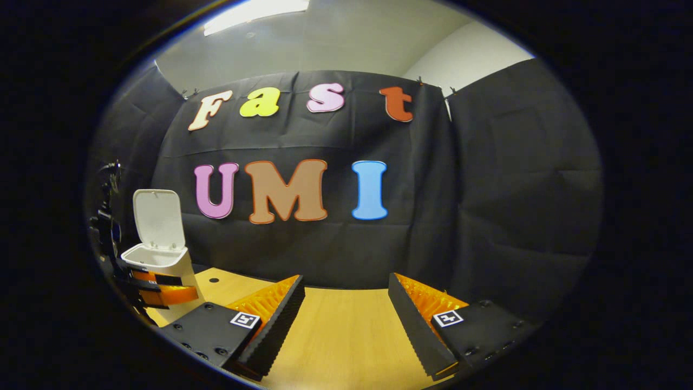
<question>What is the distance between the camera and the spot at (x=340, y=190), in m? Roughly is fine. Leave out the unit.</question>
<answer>0.77</answer>
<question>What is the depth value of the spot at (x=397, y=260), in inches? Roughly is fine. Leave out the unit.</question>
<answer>31</answer>
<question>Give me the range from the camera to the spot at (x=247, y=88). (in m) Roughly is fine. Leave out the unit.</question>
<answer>0.74</answer>
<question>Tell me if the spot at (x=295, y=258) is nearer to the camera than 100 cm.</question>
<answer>Yes</answer>
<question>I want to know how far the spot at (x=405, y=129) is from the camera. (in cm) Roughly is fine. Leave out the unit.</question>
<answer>78</answer>
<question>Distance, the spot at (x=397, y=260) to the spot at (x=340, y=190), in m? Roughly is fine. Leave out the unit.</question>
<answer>0.45</answer>
